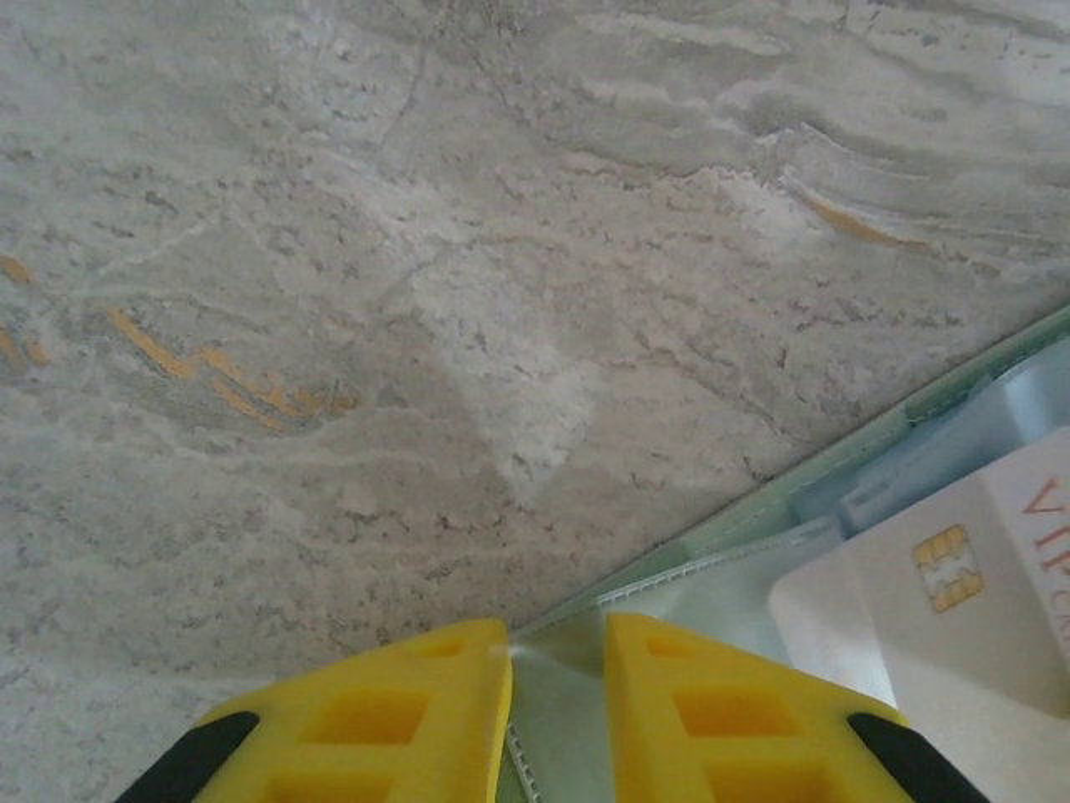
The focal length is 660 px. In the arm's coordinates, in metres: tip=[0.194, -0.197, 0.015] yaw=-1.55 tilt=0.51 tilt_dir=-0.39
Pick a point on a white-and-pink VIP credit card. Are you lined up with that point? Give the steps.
White-and-pink VIP credit card: at (938, 614)
Where the gripper would land: (547, 641)
Offset right in the picture: about 0.057 m
Offset up in the picture: about 0.004 m
Picture right, in the arm's axes = (cos(yaw), sin(yaw)) = (cos(-1.55), sin(-1.55)) = (0.021, -1.000)
Picture up, in the arm's axes = (-sin(yaw), cos(yaw)) = (1.000, 0.021)
Move = offset right * picture right + offset up * picture up = 0.057 * (0.021, -1.000) + 0.004 * (1.000, 0.021) = (0.005, -0.057) m
New position = tip + move = (0.194, -0.197) + (0.005, -0.057) = (0.199, -0.254) m
Length of the move = sqrt(0.005^2 + (-0.057)^2) = 0.057 m
Lined up (within 0.02 m)? 0.057 >= 0.02, so no
